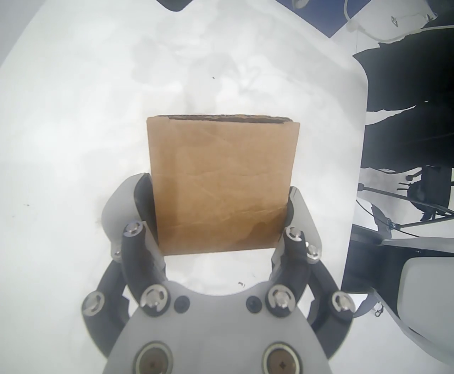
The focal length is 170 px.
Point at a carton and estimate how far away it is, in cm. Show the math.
Pixel: (220, 184)
Edges: (152, 185), (290, 184)
Span in the image = √((290 − 152)² + (185 − 184)²) = 138 px
Real span ≈ 7.7 cm
Distance from the camera = focal length × real span / span in the image = 170 × 7.7 / 138 = 9.5 cm
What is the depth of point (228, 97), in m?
0.262
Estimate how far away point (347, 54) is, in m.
0.359
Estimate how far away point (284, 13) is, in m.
0.309
